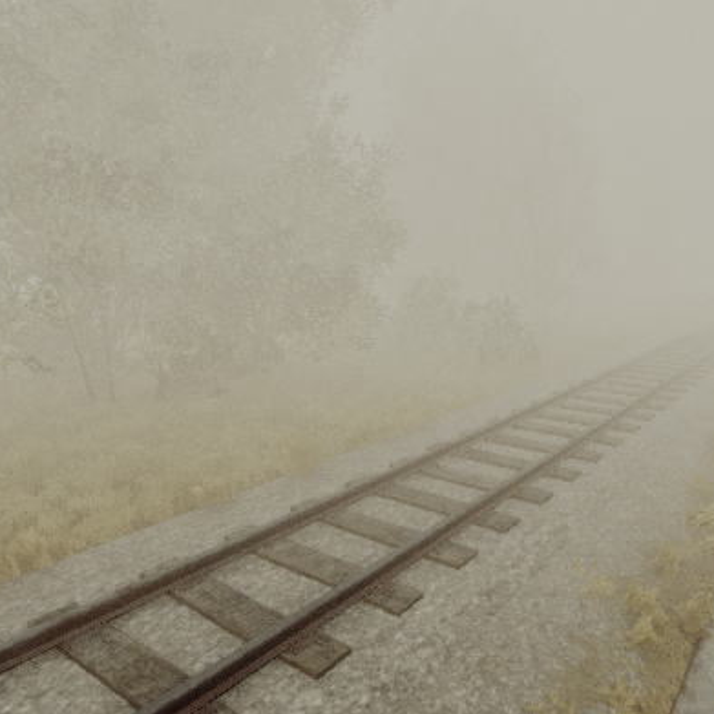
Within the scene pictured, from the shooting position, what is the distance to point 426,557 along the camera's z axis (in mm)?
5967

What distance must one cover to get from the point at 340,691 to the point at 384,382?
11.9 m

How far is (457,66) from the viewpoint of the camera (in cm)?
3342

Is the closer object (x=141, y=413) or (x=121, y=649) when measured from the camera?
(x=121, y=649)

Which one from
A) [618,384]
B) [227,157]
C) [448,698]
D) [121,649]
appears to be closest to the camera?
[448,698]

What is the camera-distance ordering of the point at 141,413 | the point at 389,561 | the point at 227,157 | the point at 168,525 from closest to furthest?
the point at 389,561 < the point at 168,525 < the point at 141,413 < the point at 227,157

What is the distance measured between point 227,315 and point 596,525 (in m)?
11.8

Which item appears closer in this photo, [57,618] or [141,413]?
[57,618]

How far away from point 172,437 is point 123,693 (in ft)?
25.8

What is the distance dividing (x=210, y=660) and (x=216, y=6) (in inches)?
682

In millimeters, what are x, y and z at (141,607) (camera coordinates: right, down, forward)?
(-1949, 2308, 5406)

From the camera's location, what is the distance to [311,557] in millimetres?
6020

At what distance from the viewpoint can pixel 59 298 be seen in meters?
13.4

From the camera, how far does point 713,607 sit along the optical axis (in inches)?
195

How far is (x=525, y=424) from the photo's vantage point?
10635mm

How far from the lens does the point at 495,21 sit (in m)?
34.1

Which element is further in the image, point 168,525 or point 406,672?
point 168,525

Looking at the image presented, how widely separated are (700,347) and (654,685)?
1793cm

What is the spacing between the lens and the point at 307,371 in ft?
61.1

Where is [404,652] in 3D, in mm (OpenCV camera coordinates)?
(390, 2423, 4555)

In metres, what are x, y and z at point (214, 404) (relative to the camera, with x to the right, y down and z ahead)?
(-3.37, 1.21, 14.53)

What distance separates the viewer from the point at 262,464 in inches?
404

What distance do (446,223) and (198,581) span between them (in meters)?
31.8
